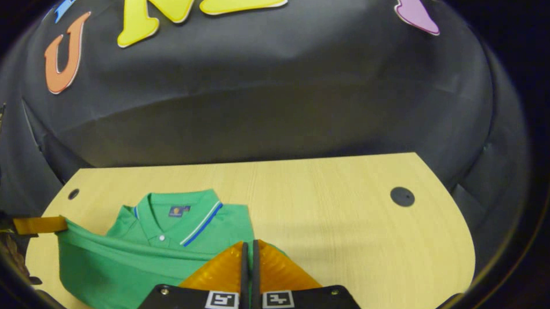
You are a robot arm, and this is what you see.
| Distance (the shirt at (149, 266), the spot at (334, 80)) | 17.0 inches |
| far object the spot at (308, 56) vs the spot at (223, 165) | The spot at (223, 165) |
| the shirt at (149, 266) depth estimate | 6.3 inches |
